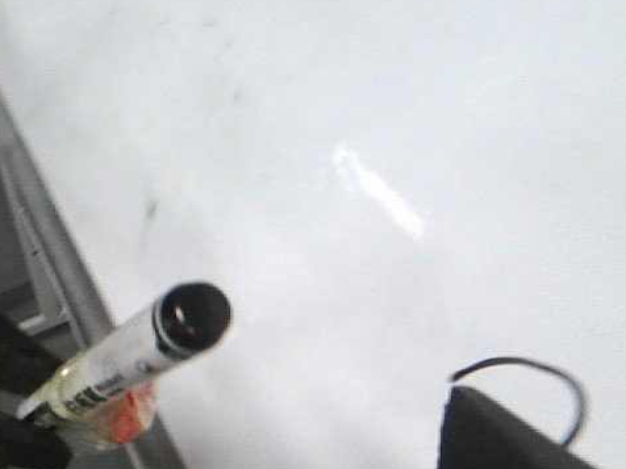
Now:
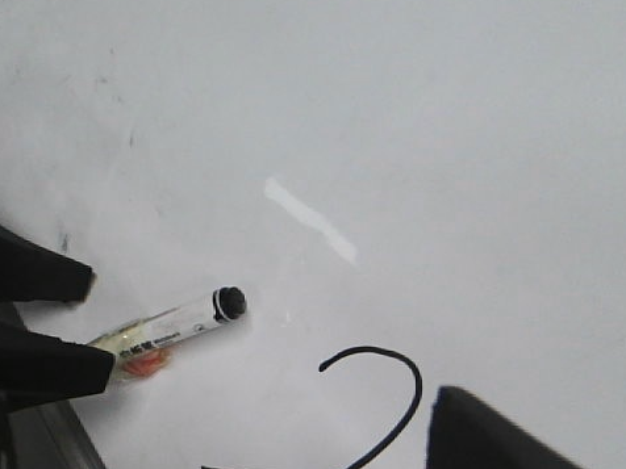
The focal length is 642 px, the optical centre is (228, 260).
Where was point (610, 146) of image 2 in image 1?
out of view
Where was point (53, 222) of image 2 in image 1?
[140, 183]
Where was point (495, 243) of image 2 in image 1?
out of view
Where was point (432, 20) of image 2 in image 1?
out of view
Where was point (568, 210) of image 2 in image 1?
out of view
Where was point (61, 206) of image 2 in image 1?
[149, 166]
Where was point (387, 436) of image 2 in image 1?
hidden
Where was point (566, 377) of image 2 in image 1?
out of view
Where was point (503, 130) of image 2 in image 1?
out of view
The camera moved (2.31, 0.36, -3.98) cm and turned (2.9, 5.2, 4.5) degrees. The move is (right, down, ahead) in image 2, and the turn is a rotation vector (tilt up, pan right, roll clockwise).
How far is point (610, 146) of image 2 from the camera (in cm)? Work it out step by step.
In image 1: out of view, so can't triangulate
Depth by eye ≈ 22.2 cm
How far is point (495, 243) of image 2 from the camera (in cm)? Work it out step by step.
In image 1: out of view, so can't triangulate
Depth by eye ≈ 23.9 cm
